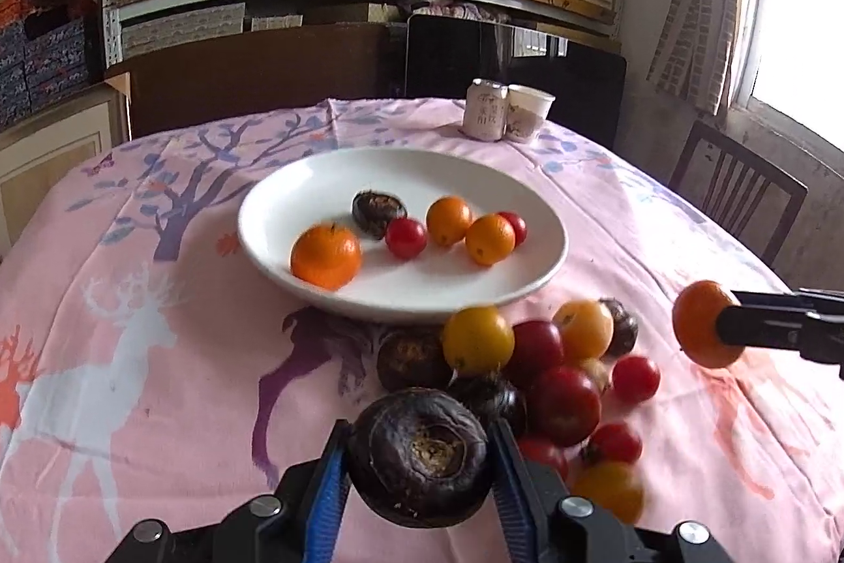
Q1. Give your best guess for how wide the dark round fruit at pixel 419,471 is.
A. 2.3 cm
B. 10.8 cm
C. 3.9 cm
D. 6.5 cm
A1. C.

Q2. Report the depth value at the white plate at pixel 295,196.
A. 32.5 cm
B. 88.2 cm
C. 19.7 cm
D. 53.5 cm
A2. A.

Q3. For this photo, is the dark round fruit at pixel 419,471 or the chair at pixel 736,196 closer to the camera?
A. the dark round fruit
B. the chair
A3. A.

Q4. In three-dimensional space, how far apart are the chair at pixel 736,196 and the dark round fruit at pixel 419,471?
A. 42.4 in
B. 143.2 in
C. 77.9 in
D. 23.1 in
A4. A.

